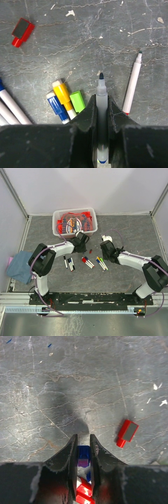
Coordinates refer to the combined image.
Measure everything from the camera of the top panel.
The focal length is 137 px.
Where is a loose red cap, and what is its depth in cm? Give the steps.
Location: (22, 32)
Edges: (14, 46), (28, 20)
Apparent span = sqrt((28 - 14)**2 + (46 - 20)**2) = 30 px
Actual span ~ 3.5 cm
Depth = focal length * actual span / apparent span = 137 * 3.5 / 30 = 16.0 cm
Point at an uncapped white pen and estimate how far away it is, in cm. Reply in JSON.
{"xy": [101, 91], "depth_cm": 10.8}
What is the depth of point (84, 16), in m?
0.166
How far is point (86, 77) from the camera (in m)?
0.180
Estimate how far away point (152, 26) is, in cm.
17.0
